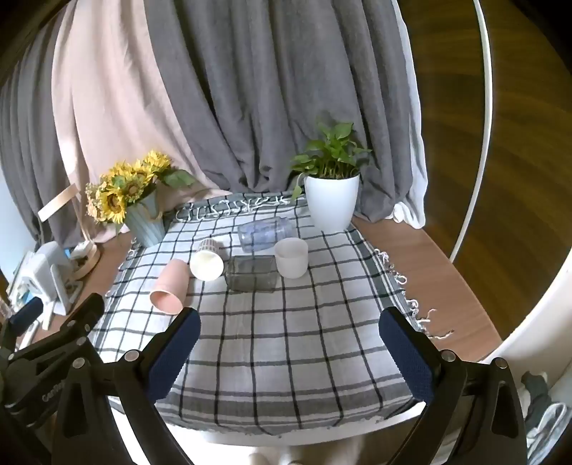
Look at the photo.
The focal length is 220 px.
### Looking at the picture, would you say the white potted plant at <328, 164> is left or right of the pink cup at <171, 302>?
right

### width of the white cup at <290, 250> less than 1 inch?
no

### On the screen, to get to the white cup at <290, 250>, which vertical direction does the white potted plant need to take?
down

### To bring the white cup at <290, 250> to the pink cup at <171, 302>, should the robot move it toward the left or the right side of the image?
left

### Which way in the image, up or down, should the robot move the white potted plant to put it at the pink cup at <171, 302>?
down

